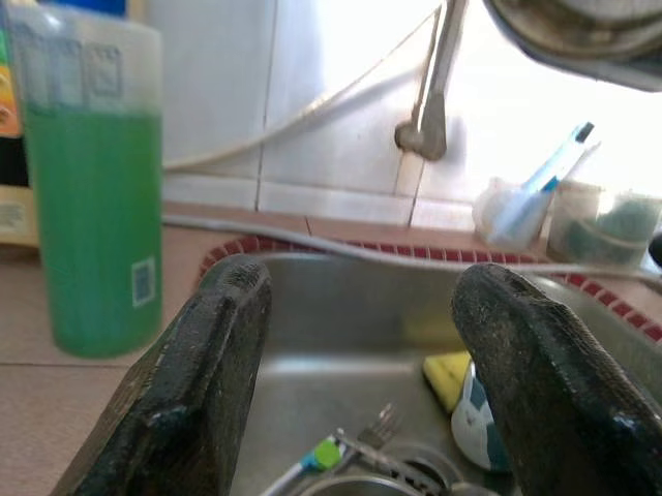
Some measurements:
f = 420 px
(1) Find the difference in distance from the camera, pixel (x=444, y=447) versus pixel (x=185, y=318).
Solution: about 0.343 m
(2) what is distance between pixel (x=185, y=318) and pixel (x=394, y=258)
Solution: about 0.375 m
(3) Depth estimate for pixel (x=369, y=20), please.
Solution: about 0.423 m
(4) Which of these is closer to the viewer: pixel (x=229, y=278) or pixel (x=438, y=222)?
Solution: pixel (x=229, y=278)
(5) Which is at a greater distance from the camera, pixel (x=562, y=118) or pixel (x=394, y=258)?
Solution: pixel (x=562, y=118)
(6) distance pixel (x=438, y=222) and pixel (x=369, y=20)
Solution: about 0.248 m
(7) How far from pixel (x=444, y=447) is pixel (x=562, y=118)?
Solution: about 0.407 m
